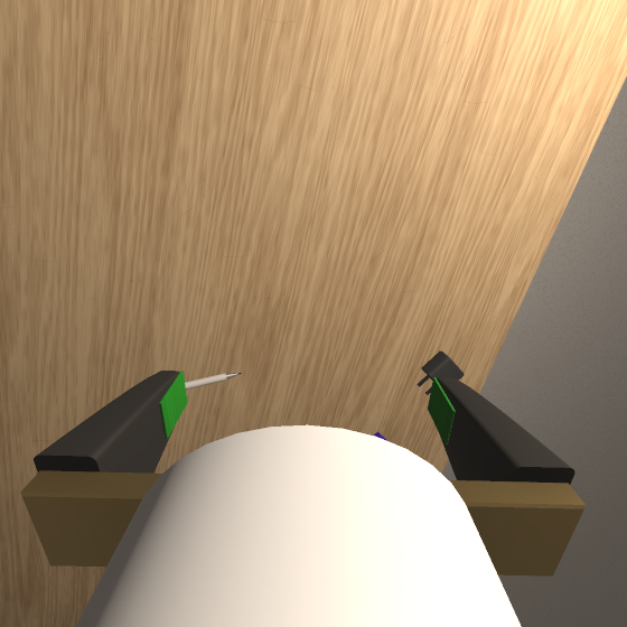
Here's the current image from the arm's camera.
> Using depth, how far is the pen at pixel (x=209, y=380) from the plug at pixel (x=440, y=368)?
0.259 m
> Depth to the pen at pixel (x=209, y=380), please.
0.352 m
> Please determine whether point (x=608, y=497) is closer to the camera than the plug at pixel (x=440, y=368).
no
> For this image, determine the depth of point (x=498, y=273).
0.393 m
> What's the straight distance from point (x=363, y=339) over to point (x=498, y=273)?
0.175 m
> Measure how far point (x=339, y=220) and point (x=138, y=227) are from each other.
0.181 m
